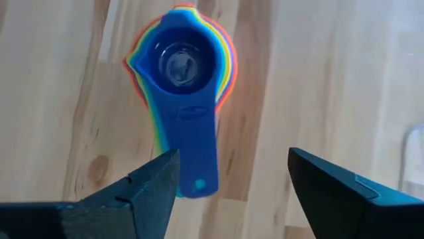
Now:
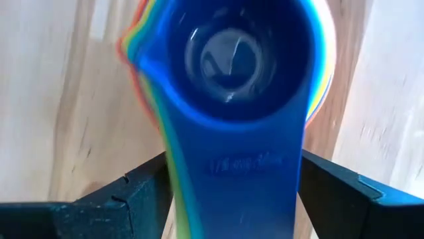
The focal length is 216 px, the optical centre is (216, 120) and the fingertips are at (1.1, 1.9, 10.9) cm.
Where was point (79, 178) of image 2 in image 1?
[90, 153]
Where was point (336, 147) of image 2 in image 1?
[261, 124]
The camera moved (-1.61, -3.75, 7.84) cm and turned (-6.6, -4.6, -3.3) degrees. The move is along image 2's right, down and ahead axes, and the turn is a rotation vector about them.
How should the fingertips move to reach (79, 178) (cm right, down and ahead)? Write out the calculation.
Same point in image 1: (90, 153)
Lens distortion: small
Corrected for the turn = (90, 153) rotated by (6.6, 4.6, 3.3) degrees = (112, 121)
Disparity in y = 121 - 178 = -57 px
Pixels from centre = 121 - 120 = 1 px
Depth = (focal length * move down - pixels from centre * move ahead) / disparity = (216 * (-3.75) - 1 * 7.84) / (-57) = (-810 - 7.84) / (-57) = -817.84 / (-57) = 14.3 cm
Right of the camera ≈ -9.2 cm
Down from the camera ≈ 4.0 cm
Offset = (right, down, depth) - fingertips = (-9.2, 4.0, 14.3) - (1.1, 1.9, 10.9) = (-10.3, 2.1, 3.4) cm
Between the fingers? no
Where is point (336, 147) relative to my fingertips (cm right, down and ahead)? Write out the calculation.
Same point in image 1: (261, 124)
Lens distortion: small
Corrected for the turn = (261, 124) rotated by (6.6, 4.6, 3.3) degrees = (280, 102)
Disparity in x = 280 - 336 = -56 px
Pixels from centre = 280 - 216 = 64 px
Depth = (focal length * move right - pixels from centre * move ahead) / disparity = (216 * (-1.61) - 64 * 7.84) / (-56) = (-347.76 - 501.76) / (-56) = -849.52 / (-56) = 15.2 cm
Right of the camera ≈ 8.6 cm
Down from the camera ≈ 2.0 cm
Offset = (right, down, depth) - fingertips = (8.6, 2.0, 15.2) - (1.1, 1.9, 10.9) = (7.5, 0.1, 4.3) cm
Between the fingers? no
